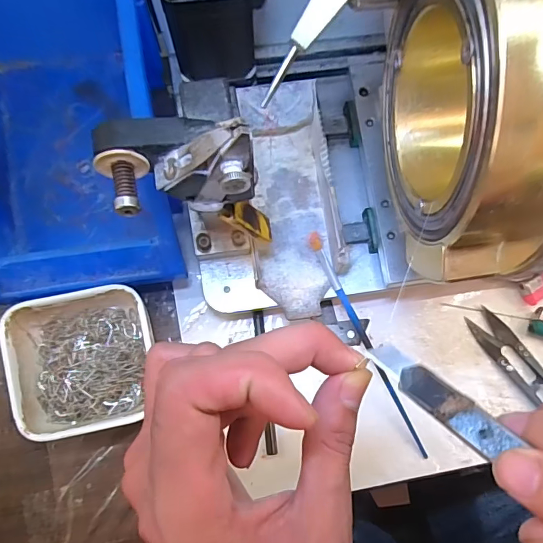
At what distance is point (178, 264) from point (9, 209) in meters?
0.12

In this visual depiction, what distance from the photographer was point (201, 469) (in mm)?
114

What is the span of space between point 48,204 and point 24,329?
0.09 metres

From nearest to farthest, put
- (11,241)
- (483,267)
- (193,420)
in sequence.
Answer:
(193,420) → (483,267) → (11,241)

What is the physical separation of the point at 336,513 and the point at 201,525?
0.05 m

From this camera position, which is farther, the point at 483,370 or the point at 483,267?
the point at 483,370

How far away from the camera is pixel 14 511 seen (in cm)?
25.8

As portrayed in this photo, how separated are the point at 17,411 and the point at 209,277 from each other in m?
0.13

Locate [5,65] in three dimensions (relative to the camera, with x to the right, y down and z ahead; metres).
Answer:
(-0.178, -0.134, 0.337)

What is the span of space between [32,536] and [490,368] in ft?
1.04

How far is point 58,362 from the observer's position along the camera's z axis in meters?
0.27

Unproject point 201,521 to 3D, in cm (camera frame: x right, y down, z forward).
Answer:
(-1.9, 6.9, 11.1)

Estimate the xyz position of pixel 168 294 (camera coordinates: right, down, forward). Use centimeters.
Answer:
(-6.7, 1.8, 29.7)

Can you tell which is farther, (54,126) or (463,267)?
(54,126)

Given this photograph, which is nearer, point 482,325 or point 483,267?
point 483,267

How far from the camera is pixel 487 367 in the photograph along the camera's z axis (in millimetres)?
283

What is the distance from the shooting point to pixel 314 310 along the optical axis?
10.42 inches

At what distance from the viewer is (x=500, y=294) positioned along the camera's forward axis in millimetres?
297

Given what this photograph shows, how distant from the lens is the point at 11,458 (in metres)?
0.27

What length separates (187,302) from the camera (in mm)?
298

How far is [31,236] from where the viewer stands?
11.87 inches

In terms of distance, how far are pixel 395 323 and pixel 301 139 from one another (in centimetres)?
13.6

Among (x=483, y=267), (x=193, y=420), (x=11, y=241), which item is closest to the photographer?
(x=193, y=420)
